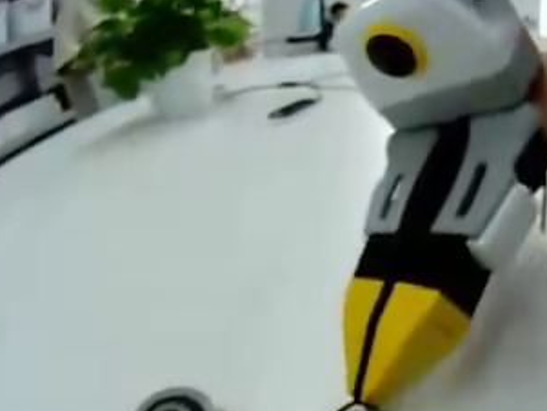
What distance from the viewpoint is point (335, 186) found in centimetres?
34.8

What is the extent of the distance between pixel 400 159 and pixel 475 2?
0.257 ft

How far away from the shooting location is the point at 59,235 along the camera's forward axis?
1.215 feet

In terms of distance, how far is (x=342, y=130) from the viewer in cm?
51.0

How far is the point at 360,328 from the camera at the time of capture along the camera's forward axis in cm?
13.8

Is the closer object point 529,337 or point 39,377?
point 529,337

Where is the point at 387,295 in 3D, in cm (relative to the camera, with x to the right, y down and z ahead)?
(4.3, 3.3, 13.7)

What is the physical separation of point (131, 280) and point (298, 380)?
0.155 m

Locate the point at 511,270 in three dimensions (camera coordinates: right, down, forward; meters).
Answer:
(0.146, 0.037, 0.203)

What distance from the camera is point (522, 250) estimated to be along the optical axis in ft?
0.720

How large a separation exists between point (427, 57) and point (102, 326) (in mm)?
232

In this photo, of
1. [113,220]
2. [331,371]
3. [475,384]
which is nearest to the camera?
[475,384]

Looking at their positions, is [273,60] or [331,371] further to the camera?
[273,60]

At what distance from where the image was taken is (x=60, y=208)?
447 millimetres

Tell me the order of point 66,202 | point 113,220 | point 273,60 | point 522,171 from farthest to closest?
point 273,60 → point 66,202 → point 113,220 → point 522,171

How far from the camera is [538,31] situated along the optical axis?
3.680 m

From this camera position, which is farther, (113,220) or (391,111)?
(113,220)

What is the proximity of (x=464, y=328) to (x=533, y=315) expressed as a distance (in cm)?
8.2

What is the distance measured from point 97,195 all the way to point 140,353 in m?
0.308

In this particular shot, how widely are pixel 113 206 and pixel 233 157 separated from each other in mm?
154

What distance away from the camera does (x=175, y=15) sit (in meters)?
0.664

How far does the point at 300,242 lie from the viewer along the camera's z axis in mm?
271

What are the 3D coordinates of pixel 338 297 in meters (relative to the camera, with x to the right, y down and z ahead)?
(0.036, 0.052, 0.211)
